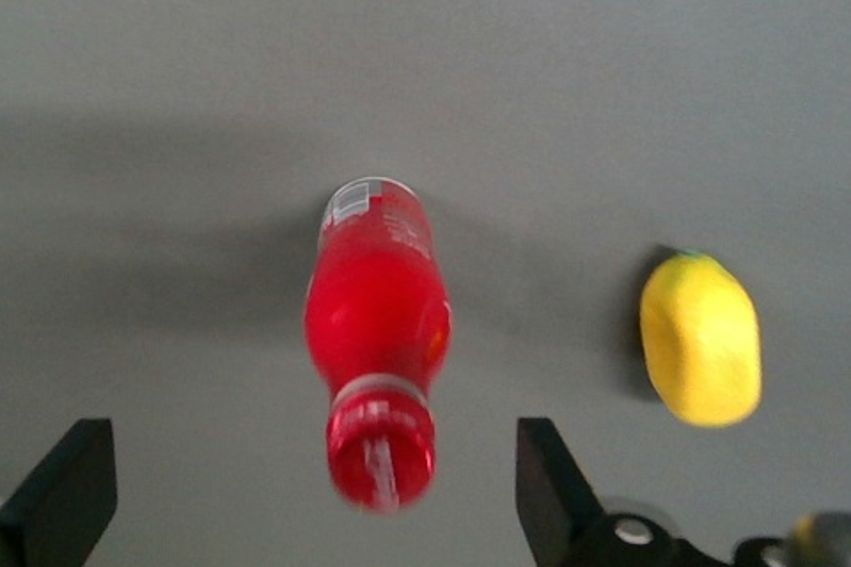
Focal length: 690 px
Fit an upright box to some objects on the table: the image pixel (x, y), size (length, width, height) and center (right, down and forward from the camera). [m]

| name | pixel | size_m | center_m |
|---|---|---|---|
| red bottle | [378, 314] | [0.043, 0.039, 0.182] | [-0.018, -0.003, 0.248] |
| yellow lemon | [699, 325] | [0.076, 0.042, 0.044] | [0.127, 0.022, 0.350] |

